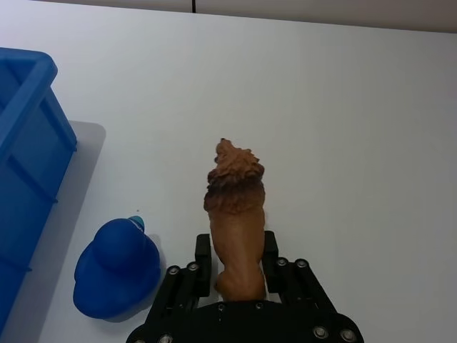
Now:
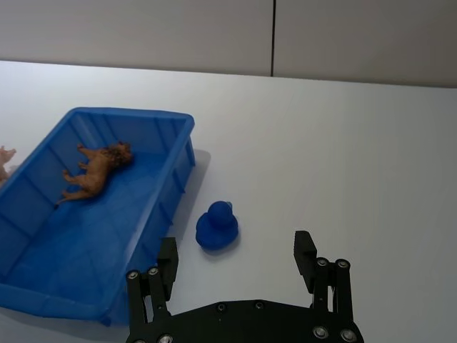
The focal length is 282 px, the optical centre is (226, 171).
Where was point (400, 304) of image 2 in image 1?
out of view
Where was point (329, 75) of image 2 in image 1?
[272, 12]
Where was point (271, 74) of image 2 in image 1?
[193, 10]
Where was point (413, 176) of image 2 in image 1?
[402, 141]
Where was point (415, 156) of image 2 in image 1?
[398, 114]
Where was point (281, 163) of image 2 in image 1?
[222, 136]
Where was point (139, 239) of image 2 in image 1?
out of view
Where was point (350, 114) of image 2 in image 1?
[306, 62]
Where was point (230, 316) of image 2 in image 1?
on the gripper
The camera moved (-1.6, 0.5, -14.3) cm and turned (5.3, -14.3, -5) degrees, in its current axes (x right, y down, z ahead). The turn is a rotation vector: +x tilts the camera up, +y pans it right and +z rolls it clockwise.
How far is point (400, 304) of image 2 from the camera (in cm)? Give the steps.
Same point in image 1: out of view, so can't triangulate
Depth ≈ 25.9 cm
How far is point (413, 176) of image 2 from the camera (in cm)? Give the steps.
Same point in image 1: (402, 141)
Lens distortion: small
Without the rotation = (402, 141) rotated by (-5.3, 14.3, 5) degrees = (521, 186)
Disparity in x = 521 − 413 = 108 px
Pixels from centre = 521 − 226 = 295 px
Depth = (focal length × move right − pixels from centre × move ahead) / disparity = (282 × (-1.6) − 295 × (-14.3)) / 108 = (-451.2 − (-4218.5)) / 108 = 3767.3 / 108 = 34.9 cm
